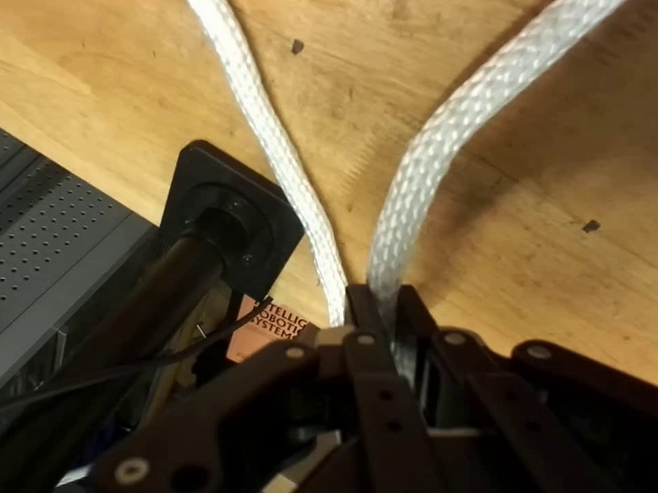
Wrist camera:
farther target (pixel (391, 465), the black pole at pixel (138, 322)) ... the black pole at pixel (138, 322)
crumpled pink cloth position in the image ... not in frame
